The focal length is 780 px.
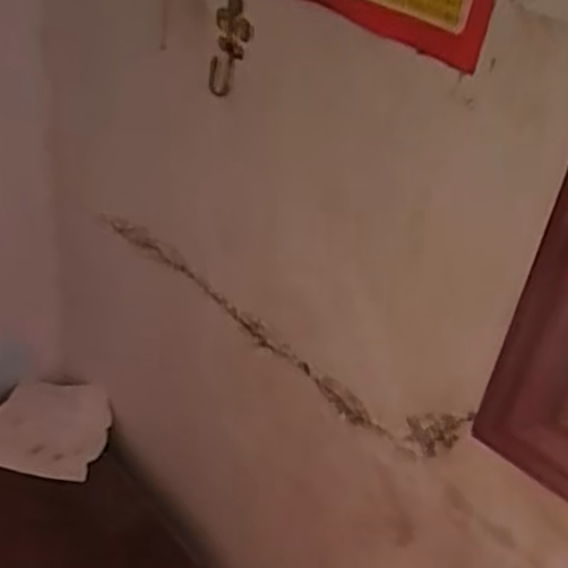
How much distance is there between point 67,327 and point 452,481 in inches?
24.39

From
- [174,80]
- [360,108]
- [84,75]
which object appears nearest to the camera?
[360,108]

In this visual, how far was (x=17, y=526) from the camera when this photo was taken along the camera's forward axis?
32.92 inches

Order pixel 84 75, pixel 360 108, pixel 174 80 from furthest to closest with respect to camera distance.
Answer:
pixel 84 75
pixel 174 80
pixel 360 108

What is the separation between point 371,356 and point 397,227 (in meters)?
0.104

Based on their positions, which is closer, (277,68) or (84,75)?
(277,68)

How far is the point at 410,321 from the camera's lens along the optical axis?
58.3cm

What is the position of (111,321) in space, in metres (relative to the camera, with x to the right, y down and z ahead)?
(-0.209, 0.050, 0.944)

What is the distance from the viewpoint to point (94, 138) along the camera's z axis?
3.016 feet

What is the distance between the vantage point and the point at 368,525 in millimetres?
644

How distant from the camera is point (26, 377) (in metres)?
1.046

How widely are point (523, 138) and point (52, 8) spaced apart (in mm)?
620

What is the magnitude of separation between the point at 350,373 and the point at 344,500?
0.124 meters

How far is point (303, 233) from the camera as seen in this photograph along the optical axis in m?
0.628

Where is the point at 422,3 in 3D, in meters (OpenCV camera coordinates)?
(0.082, -0.162, 0.497)

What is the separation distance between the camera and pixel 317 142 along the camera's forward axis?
61.2 cm

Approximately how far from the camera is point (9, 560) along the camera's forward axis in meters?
0.795

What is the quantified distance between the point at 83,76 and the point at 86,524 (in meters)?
0.502

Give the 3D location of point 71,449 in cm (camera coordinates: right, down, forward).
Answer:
(-26.2, 20.7, 93.8)

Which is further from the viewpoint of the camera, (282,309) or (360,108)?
(282,309)

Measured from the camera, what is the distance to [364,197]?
1.895 ft

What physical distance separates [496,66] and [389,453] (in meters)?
0.288
